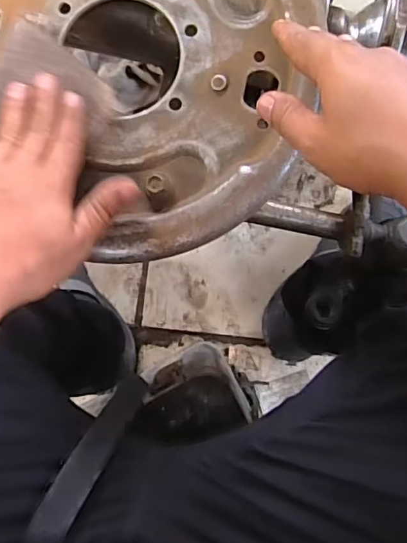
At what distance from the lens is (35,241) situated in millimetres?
319

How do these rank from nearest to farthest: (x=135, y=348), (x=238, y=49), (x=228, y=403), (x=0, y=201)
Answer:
(x=0, y=201) → (x=238, y=49) → (x=228, y=403) → (x=135, y=348)

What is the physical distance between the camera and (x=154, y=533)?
35.9 cm

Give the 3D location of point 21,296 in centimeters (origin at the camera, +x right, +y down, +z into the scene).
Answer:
(-11.1, 1.4, 32.2)

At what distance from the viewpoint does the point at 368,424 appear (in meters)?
0.318

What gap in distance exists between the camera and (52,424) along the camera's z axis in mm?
380

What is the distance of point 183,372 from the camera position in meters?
0.540

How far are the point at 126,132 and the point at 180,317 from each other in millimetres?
409

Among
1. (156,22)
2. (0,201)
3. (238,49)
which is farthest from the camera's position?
(156,22)

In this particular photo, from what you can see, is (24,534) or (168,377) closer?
(24,534)

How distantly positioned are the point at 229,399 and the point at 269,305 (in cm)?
21.2

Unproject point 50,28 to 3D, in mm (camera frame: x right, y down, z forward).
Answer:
(-116, -185, 372)

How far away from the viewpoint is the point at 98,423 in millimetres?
405

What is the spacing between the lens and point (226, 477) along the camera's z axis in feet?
1.220

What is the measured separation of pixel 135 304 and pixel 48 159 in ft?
1.360

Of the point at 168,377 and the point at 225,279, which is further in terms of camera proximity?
the point at 225,279

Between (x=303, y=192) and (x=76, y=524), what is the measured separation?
0.524 m

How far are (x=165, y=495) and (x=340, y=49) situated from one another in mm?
308

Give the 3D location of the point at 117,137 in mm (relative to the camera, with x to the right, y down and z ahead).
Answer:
(-64, -102, 375)

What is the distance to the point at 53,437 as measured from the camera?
0.374 metres

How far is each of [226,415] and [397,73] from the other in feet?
1.286

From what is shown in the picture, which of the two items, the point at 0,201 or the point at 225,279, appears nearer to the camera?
the point at 0,201

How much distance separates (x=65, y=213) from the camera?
0.333m
